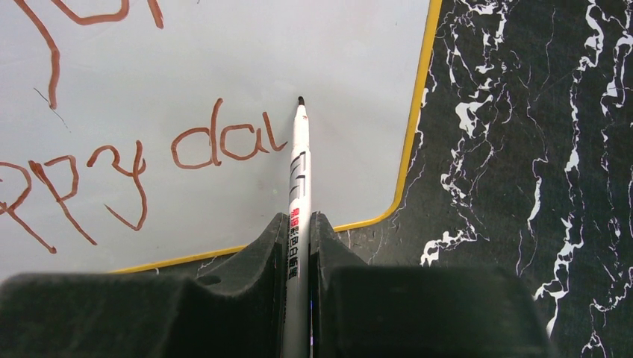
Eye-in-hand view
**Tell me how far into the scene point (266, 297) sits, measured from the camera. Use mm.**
Depth: 77 mm.

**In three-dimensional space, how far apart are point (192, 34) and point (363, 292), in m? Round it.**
0.15 m

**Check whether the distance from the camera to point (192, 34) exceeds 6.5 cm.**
yes

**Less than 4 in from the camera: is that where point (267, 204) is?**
no

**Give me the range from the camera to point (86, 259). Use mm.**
Its depth is about 217 mm.

